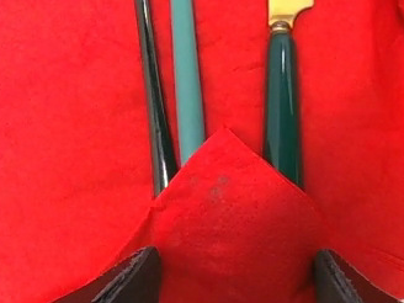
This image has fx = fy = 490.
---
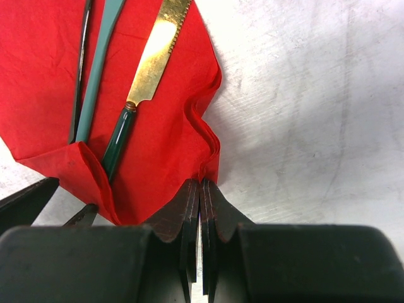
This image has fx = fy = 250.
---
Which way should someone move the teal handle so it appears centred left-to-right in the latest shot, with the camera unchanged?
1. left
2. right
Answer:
2. right
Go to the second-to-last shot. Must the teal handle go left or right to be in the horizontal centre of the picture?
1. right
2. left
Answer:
2. left
